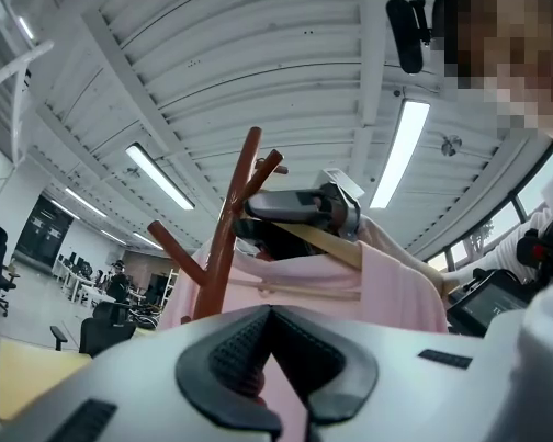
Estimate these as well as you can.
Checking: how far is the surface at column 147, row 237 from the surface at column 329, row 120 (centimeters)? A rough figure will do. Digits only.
443

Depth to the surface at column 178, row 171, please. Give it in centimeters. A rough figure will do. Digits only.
192

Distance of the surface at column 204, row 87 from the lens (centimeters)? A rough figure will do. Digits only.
111

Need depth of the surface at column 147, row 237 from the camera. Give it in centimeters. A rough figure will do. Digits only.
345

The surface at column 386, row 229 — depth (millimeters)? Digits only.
2715

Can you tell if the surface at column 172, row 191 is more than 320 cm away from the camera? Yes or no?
no

